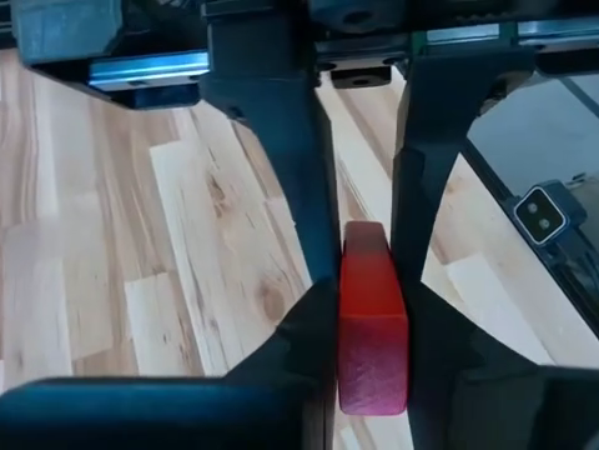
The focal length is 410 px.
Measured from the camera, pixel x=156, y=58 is 13 centimetres away.
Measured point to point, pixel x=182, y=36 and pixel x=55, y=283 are 29 centimetres apart.
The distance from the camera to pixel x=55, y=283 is 35 centimetres.
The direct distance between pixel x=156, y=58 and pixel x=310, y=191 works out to 7 centimetres.
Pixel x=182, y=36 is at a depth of 13 centimetres.
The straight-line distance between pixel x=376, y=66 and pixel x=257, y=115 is 5 centimetres.
